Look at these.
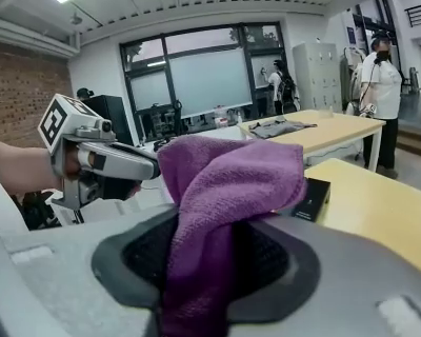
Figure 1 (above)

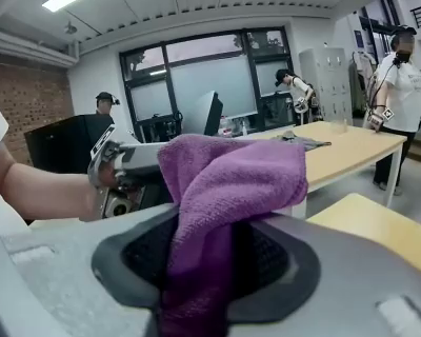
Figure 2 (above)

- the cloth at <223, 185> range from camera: 0.09 m
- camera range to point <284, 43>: 2.47 m
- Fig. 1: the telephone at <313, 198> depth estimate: 0.40 m
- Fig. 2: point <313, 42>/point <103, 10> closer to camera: point <103, 10>
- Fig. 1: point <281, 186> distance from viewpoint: 0.09 m
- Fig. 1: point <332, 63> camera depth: 2.18 m
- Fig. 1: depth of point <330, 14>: 1.93 m
